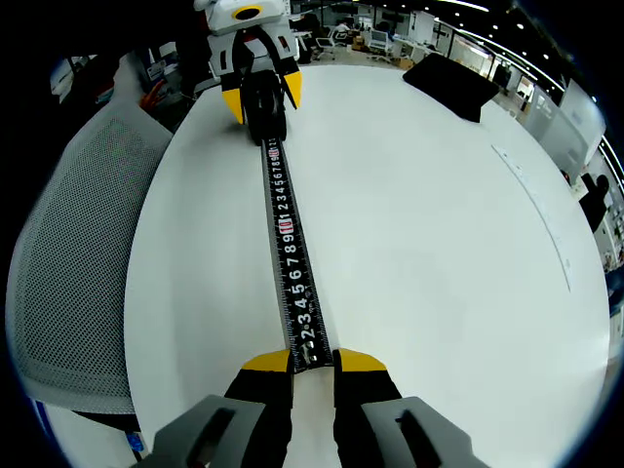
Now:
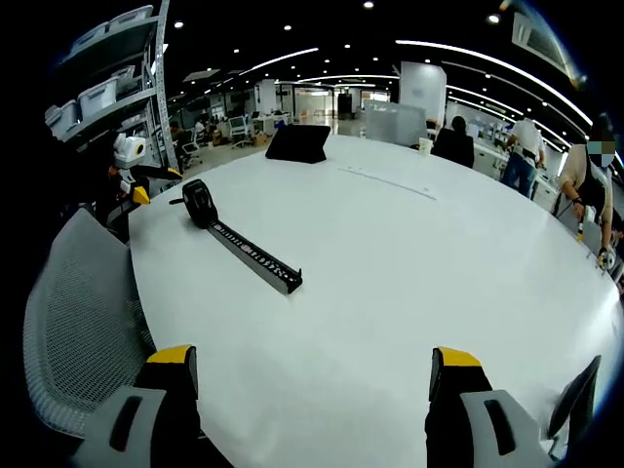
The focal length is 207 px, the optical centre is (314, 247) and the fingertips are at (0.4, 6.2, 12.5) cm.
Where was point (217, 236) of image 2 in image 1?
[263, 163]
